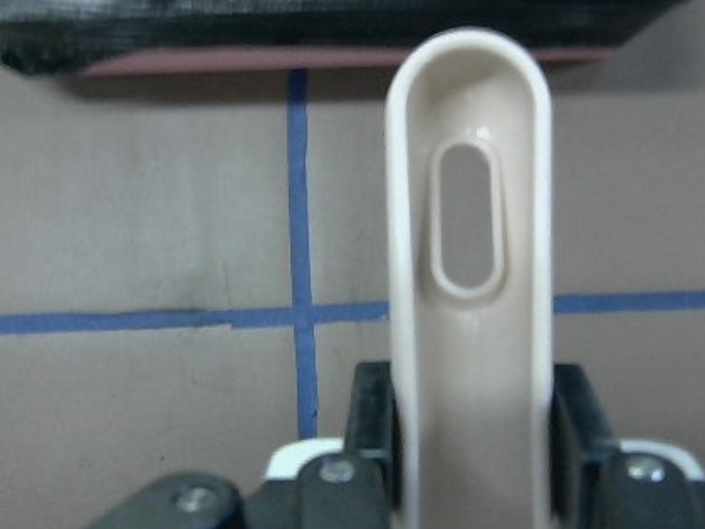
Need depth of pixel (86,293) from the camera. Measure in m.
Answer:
0.380 m
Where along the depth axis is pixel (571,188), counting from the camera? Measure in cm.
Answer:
36.4 cm
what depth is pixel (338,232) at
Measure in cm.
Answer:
37.2 cm
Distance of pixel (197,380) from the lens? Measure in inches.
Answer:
14.6 in
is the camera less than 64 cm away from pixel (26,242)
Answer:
yes
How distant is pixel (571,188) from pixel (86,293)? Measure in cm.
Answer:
23.3 cm
